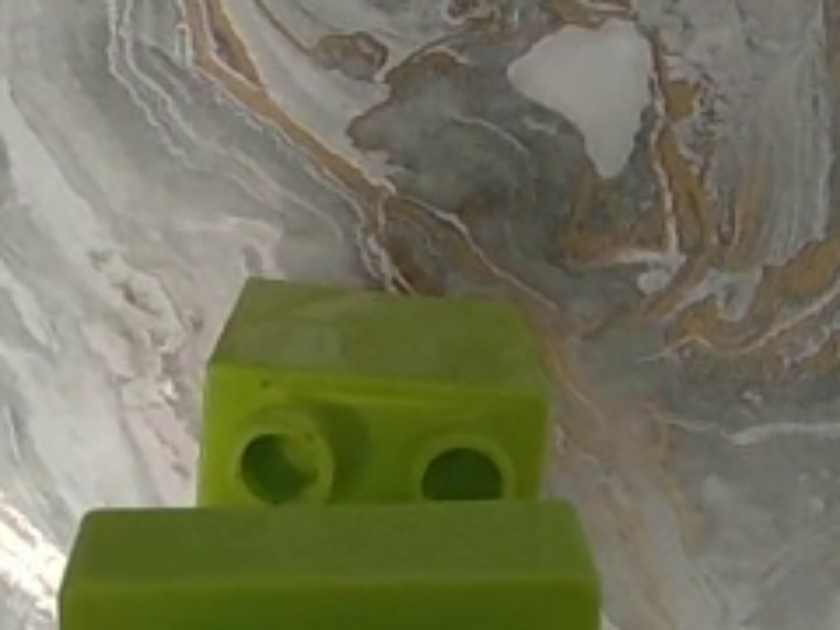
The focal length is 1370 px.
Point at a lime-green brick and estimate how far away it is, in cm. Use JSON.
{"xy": [341, 393], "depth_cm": 11.5}
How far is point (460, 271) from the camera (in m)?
0.20
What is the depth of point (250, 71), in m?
0.19
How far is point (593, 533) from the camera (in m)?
0.20
